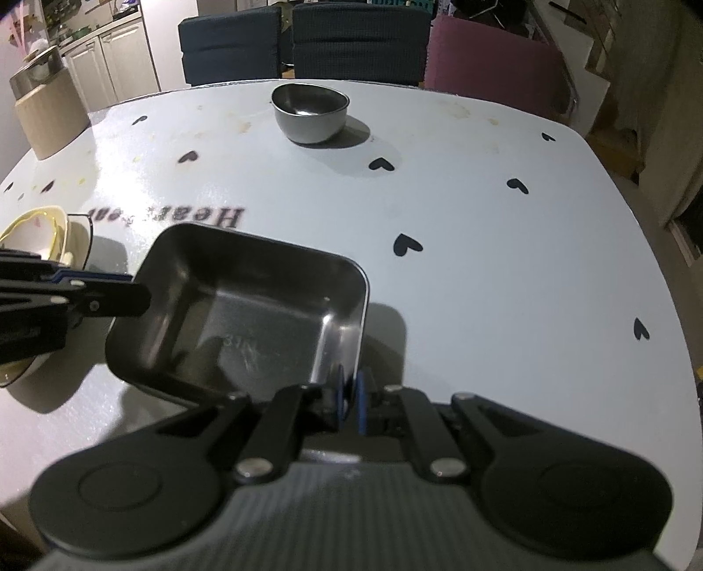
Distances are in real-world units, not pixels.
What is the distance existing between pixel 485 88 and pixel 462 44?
0.286 m

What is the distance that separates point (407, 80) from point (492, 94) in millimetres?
963

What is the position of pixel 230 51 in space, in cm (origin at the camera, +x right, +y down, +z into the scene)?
(-35.2, -71.8, 66.1)

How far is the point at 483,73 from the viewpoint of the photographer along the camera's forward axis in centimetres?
126.7

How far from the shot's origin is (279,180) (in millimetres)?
358

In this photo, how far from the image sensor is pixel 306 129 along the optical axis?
1.163ft

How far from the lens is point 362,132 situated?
412 mm

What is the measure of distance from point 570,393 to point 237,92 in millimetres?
681

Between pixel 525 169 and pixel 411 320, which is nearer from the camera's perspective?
pixel 411 320

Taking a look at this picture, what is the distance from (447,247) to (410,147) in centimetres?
17.9

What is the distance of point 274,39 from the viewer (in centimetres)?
62.3

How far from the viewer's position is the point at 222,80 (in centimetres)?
75.1

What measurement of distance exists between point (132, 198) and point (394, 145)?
0.366 metres

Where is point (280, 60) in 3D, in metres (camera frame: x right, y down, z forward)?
(-0.208, -0.682, 0.701)

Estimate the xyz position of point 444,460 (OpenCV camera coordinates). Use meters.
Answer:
(0.018, 0.031, 0.057)

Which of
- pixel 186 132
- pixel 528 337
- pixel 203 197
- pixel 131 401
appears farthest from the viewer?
pixel 186 132

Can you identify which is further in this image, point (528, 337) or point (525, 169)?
point (525, 169)

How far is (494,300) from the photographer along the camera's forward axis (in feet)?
0.948

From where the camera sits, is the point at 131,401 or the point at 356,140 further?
the point at 356,140

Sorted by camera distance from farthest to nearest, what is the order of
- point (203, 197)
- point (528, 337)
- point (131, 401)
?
point (203, 197), point (528, 337), point (131, 401)

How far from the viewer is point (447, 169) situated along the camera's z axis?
38.2cm

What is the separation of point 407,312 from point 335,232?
0.111 m

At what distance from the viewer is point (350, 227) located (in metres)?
0.324
